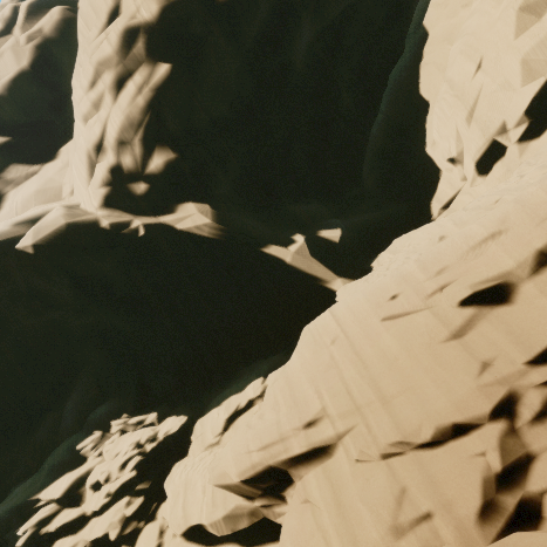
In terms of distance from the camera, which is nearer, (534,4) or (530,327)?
(530,327)

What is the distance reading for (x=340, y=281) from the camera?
17537 mm

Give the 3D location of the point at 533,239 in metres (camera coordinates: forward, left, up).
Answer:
(9.41, -6.15, 0.77)

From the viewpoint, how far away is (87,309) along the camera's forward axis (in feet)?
68.8

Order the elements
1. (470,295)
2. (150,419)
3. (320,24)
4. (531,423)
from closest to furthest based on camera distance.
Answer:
1. (531,423)
2. (470,295)
3. (150,419)
4. (320,24)

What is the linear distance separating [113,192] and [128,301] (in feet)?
22.5

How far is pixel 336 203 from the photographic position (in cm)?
2309

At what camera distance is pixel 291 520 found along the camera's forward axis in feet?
30.9

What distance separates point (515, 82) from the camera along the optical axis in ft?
46.7

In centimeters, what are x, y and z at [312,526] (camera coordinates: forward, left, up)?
(879, -93, -617)

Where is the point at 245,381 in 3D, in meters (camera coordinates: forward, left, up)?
(16.45, 1.29, -4.86)

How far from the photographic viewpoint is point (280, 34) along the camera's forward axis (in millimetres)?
23747

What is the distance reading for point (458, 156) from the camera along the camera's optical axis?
55.1 feet

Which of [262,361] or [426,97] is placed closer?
[262,361]

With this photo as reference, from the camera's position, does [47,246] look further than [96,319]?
No

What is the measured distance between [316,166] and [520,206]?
15.8 meters

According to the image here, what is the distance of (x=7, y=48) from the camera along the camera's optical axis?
35.9 metres

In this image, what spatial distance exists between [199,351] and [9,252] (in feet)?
38.5

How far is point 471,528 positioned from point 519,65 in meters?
14.5

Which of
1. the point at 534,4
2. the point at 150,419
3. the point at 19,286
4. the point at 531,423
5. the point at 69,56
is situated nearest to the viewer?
the point at 531,423

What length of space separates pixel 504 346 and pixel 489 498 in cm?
337

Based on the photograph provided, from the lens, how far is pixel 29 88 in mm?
35242

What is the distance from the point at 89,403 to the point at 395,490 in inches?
673
